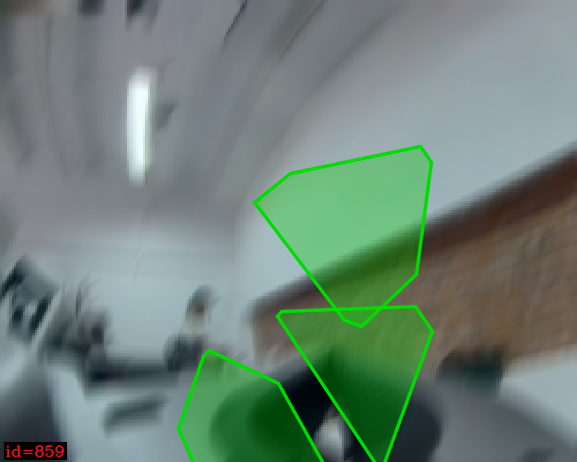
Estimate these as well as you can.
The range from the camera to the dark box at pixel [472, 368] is 1.2 feet.
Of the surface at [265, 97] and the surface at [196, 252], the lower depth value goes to the surface at [265, 97].
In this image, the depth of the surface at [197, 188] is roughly 10.2 feet.
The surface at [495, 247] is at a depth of 1.6 feet.
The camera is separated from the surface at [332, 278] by 4.4 feet.
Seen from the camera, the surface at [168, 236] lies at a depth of 9.8 feet.
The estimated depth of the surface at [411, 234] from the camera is 2.5 feet.
